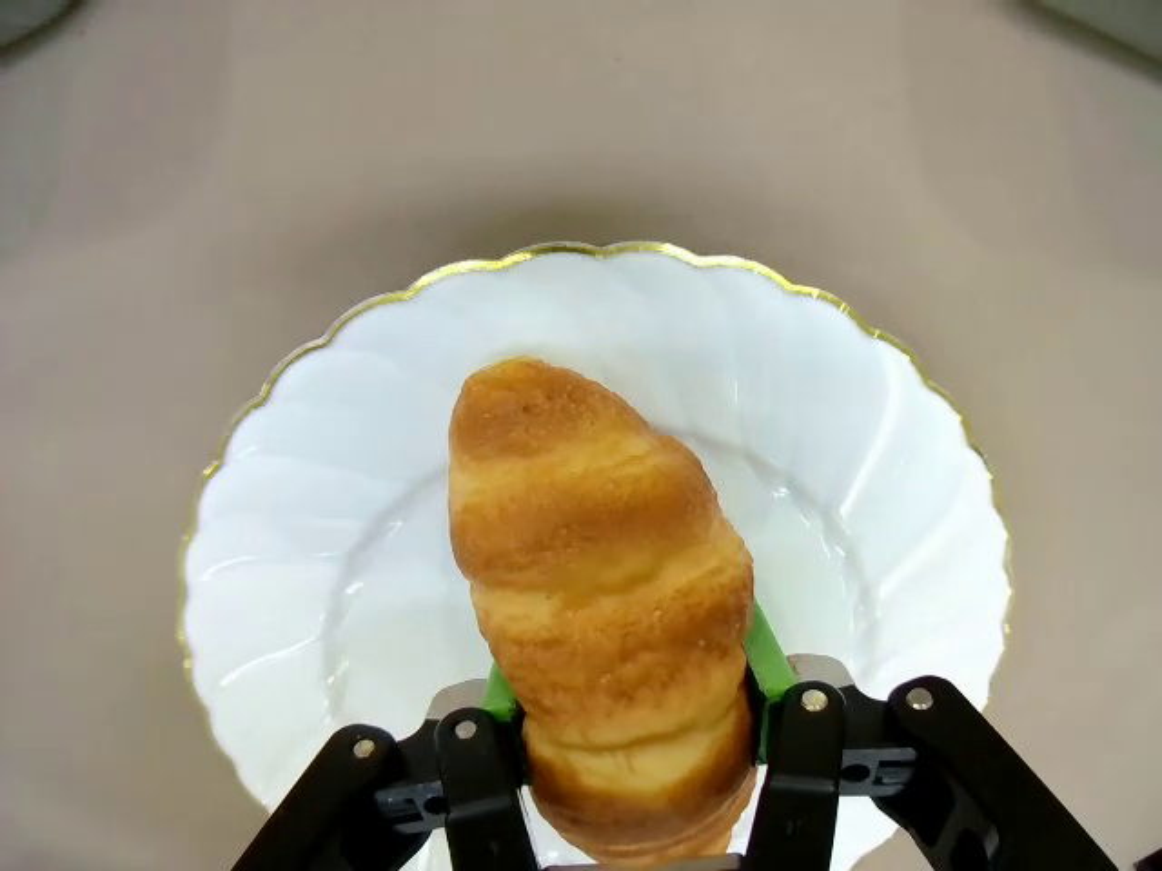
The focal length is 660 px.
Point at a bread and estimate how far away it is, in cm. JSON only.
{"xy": [600, 552], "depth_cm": 11.1}
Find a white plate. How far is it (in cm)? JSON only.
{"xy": [329, 616], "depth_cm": 15.2}
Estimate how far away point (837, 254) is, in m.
0.139
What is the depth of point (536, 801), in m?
0.111
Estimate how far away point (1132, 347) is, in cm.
14.6
